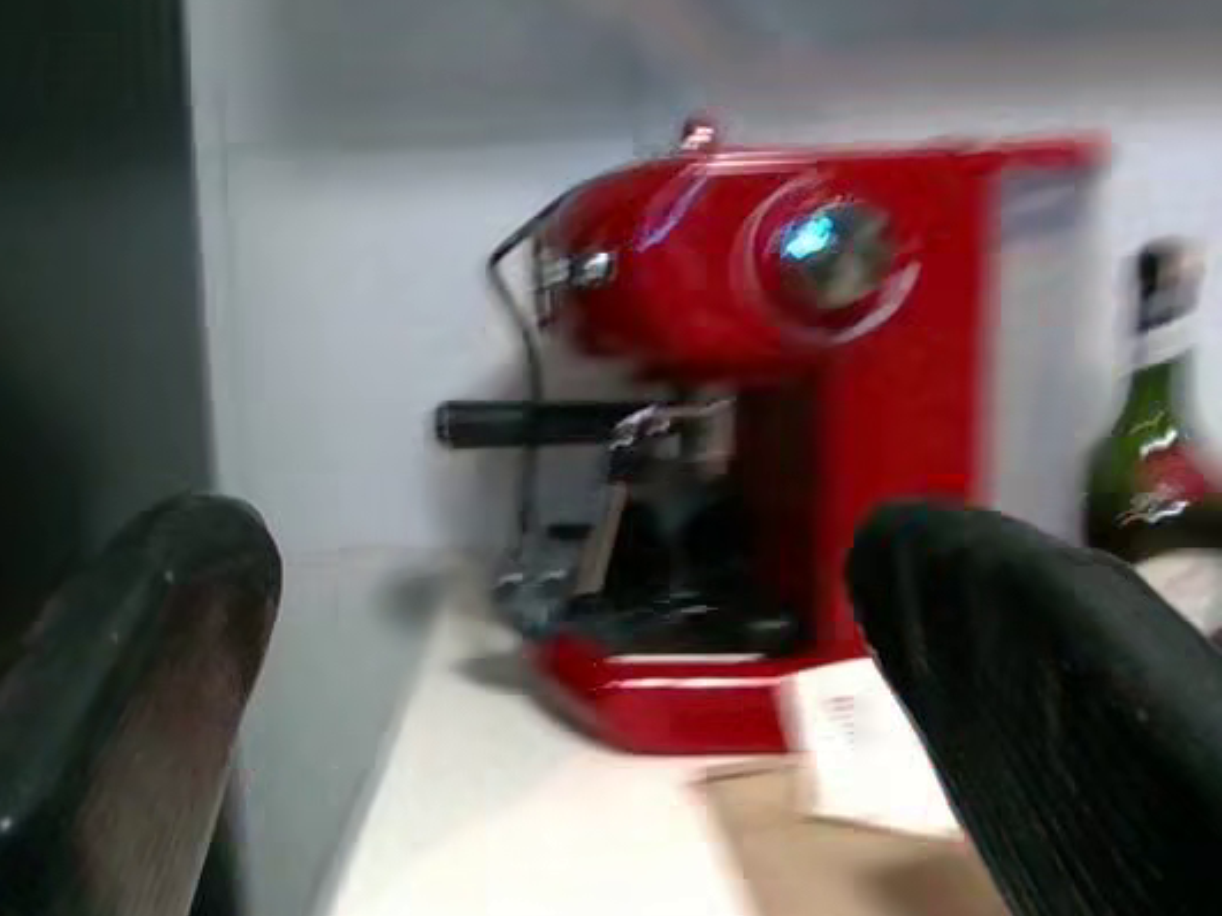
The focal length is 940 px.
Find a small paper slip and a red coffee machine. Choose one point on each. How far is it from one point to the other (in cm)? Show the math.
Small paper slip: at (857, 746), depth ≈ 41.3 cm
Red coffee machine: at (799, 298), depth ≈ 40.5 cm
Offset in the image plane ≈ 19.8 cm
Depth offset = 41.3 - 40.5 = 0.8 cm
Straight-line distance = sqrt(offset in the image plane^2 + depth offset^2) = sqrt(19.8^2 + 0.8^2) = 19.8 cm
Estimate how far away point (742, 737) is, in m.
0.425
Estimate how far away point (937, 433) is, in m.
0.415
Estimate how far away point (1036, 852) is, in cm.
7.2
